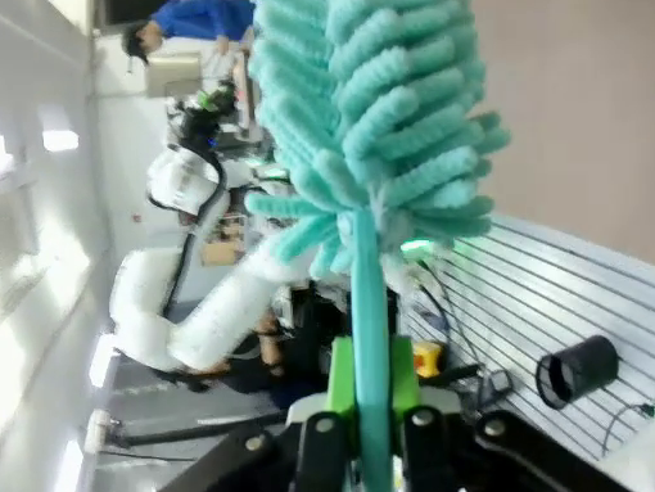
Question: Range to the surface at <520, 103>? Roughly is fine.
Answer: 0.5m

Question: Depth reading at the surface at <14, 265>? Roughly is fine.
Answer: 2.7m

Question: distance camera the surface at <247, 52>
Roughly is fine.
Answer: 2.2m

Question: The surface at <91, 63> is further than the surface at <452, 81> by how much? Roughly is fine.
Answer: 4.9m

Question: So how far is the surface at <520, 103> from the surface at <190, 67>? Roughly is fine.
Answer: 5.7m

